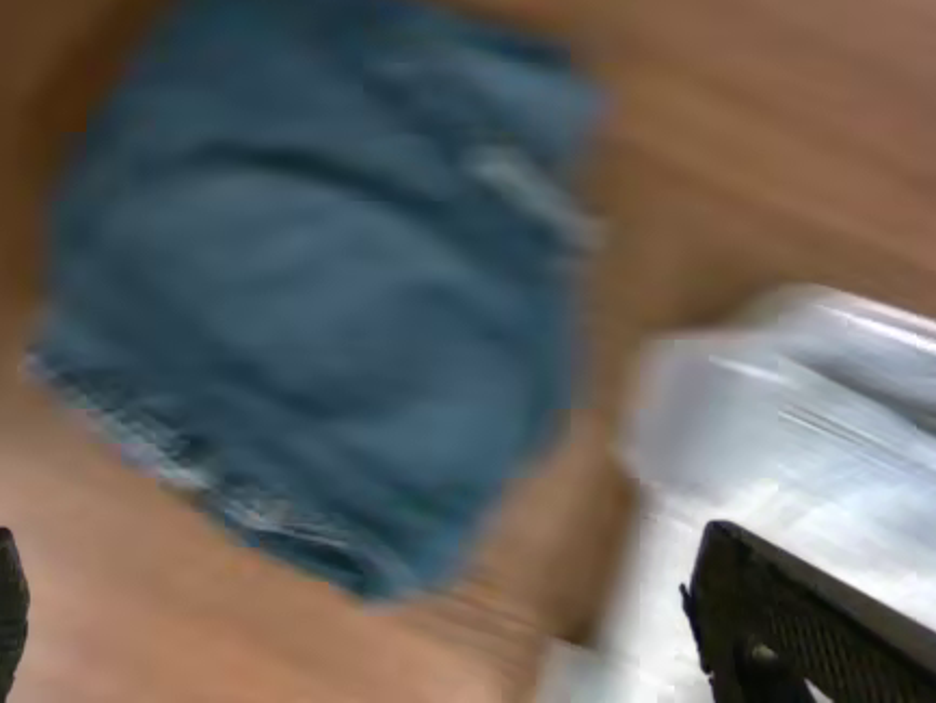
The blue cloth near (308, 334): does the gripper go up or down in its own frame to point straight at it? down
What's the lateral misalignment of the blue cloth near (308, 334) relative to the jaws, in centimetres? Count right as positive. -2.5
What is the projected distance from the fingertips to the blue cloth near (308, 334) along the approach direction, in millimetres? 192
